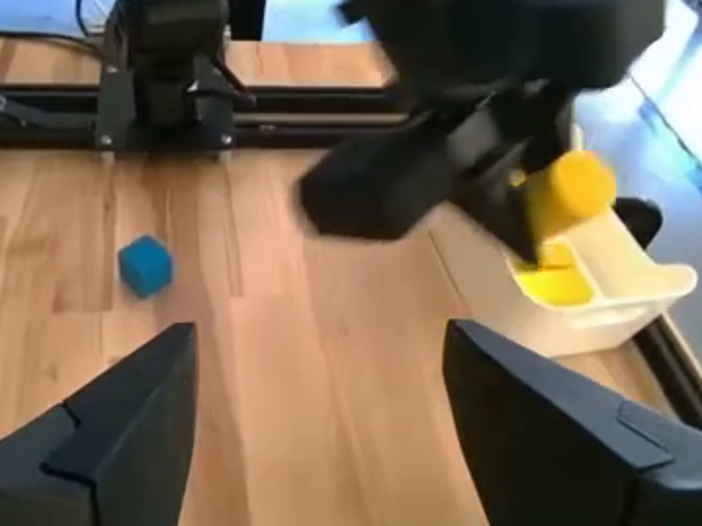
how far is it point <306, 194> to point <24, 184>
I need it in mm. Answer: Around 371 mm.
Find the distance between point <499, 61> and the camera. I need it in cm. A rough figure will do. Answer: Somewhere near 25 cm.
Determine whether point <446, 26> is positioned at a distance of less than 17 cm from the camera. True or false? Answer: False.
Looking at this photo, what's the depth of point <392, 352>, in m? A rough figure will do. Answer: Approximately 0.49 m.
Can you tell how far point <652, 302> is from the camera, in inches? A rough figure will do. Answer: Approximately 19 in.
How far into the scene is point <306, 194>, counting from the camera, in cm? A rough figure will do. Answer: Somewhere near 26 cm.
